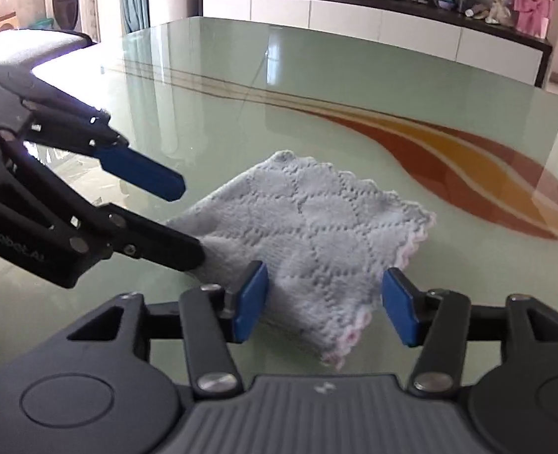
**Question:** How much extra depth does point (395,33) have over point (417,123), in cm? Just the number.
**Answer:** 111.6

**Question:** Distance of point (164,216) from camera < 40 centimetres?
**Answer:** Yes.

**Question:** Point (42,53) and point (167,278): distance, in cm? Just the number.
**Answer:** 103.8

